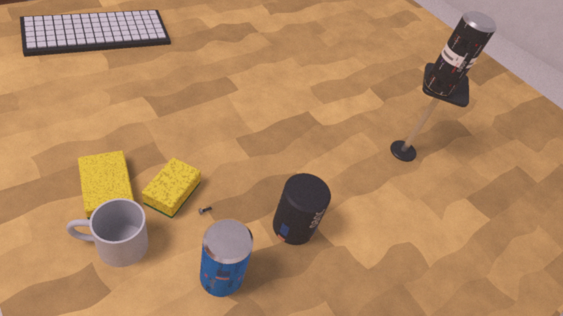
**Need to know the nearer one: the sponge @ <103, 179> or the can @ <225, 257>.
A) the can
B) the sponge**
A

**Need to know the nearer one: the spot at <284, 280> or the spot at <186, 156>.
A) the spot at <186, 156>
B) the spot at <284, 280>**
B

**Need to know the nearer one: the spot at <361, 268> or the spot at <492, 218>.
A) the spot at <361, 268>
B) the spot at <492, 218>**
A

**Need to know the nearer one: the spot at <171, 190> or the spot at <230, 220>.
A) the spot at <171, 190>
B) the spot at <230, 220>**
B

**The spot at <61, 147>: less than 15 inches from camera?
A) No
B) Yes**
A

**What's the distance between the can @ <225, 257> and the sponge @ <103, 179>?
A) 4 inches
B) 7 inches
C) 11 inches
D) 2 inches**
C

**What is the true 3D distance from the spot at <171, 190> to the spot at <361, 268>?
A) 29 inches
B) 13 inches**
B

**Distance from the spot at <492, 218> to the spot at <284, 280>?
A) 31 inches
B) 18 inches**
B

